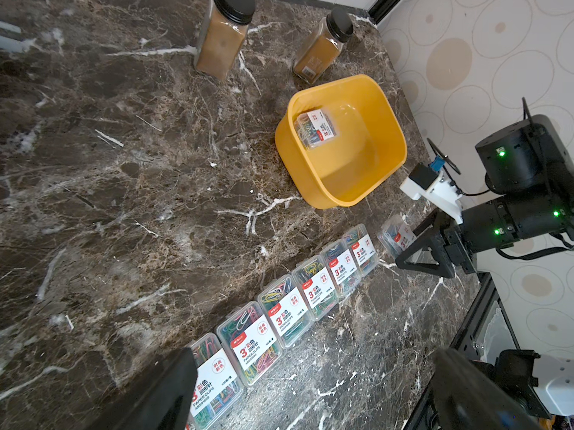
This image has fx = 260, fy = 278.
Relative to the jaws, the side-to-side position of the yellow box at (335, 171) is 39 mm to the right.
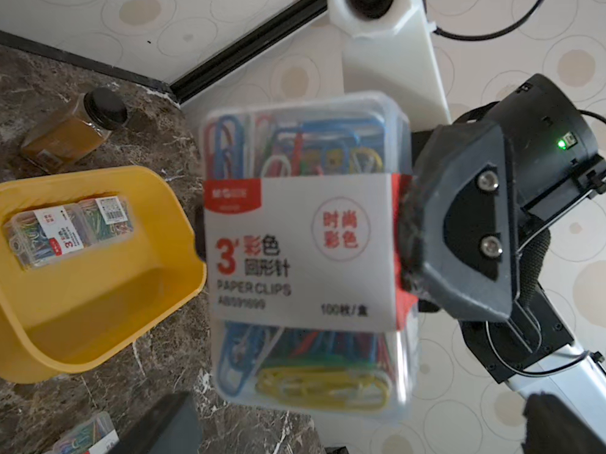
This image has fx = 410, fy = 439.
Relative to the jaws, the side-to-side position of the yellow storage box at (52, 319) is 292 mm to the left.
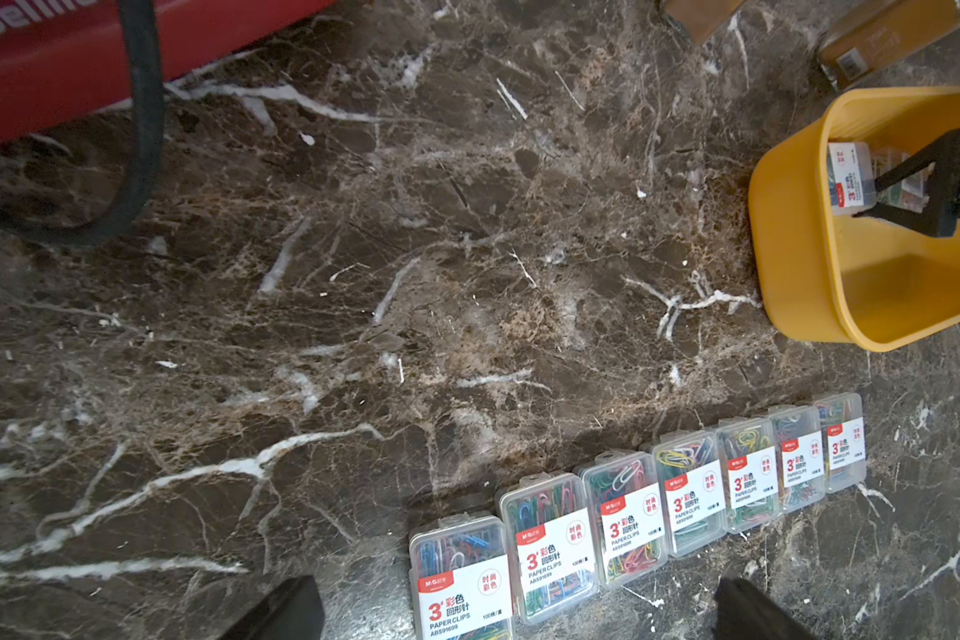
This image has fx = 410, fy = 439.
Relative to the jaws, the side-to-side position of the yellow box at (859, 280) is 309 mm to the right.
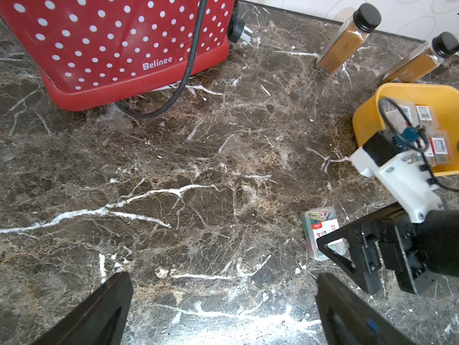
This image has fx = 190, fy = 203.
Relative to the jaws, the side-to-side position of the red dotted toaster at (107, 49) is 127 mm to the left.
